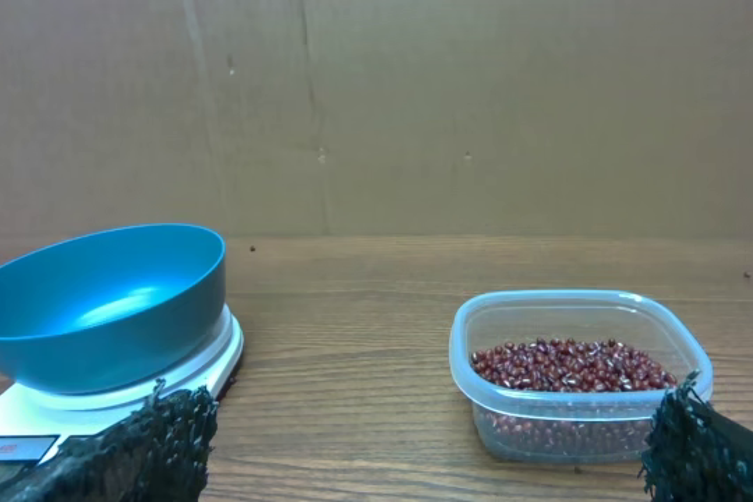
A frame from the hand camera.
Question: Where would you grab the scale seen at (x=39, y=417), its left or right side, to pull it out toward the nearest side edge of the image?
A: left
B: right
Answer: A

Question: Would panning the wrist camera slightly left bring the scale seen at (x=39, y=417) nearer the image centre?
A: no
B: yes
Answer: B

Question: Would turning the camera left reduce the error in centring the blue bowl seen at (x=110, y=299)?
A: no
B: yes
Answer: B

Question: Of the two sideways gaps around the blue bowl seen at (x=110, y=299), is the gap to the left border the larger one?
A: yes
B: no
Answer: B

